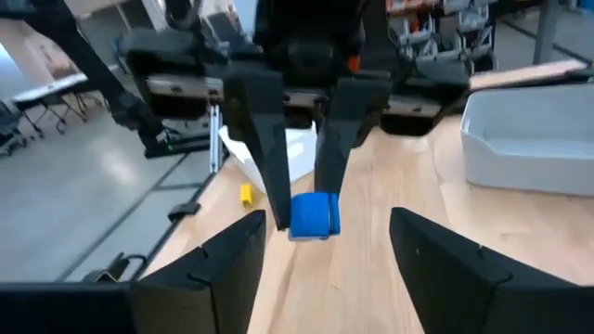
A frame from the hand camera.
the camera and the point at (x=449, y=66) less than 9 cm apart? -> No
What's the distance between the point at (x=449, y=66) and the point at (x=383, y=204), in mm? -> 282
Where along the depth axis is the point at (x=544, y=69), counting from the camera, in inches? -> 24.5
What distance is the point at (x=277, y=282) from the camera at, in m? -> 0.358
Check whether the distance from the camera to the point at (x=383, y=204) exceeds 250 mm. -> Yes
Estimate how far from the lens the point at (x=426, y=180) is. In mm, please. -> 440
